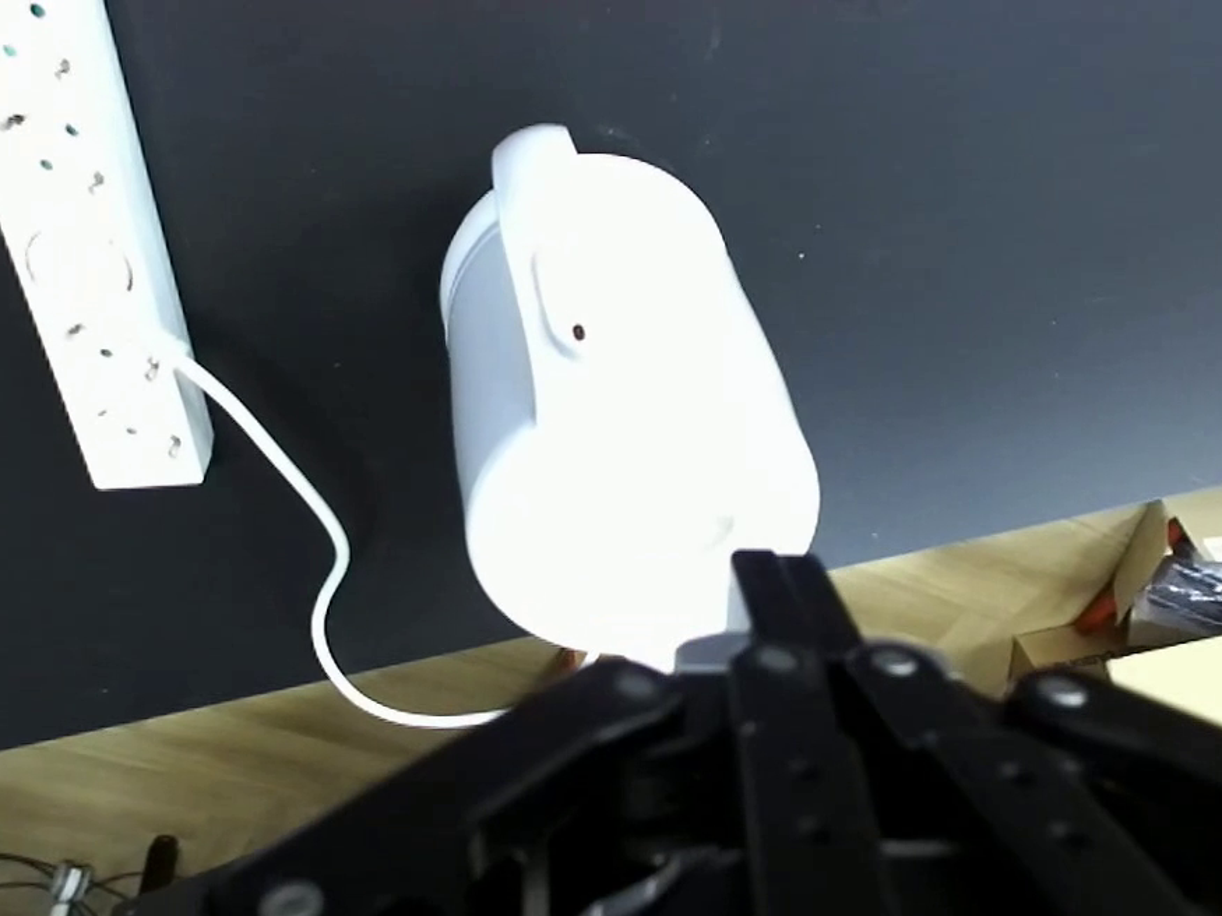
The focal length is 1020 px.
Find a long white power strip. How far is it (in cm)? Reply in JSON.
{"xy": [27, 53], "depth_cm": 36.7}
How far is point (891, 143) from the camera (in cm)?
45.7
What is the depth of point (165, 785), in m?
1.859
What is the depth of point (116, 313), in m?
0.419
